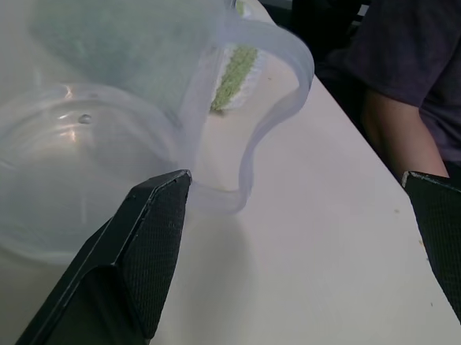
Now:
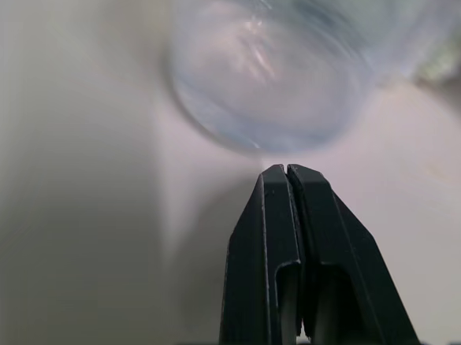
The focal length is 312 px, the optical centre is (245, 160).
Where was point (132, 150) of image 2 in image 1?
out of view
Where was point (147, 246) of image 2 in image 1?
out of view
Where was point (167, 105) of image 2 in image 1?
out of view
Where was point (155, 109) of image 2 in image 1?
out of view
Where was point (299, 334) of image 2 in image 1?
on the gripper
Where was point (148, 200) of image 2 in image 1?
out of view
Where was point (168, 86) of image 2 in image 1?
out of view
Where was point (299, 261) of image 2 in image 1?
on the gripper
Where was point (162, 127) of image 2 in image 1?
out of view
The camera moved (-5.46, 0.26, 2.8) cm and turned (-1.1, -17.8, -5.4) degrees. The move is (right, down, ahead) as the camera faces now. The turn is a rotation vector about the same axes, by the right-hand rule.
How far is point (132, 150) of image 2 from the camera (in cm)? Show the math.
Match in image 1: out of view, so can't triangulate
Depth by eye ≈ 11.2 cm
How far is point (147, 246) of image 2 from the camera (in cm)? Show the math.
Match in image 1: out of view, so can't triangulate
Depth by eye ≈ 9.3 cm
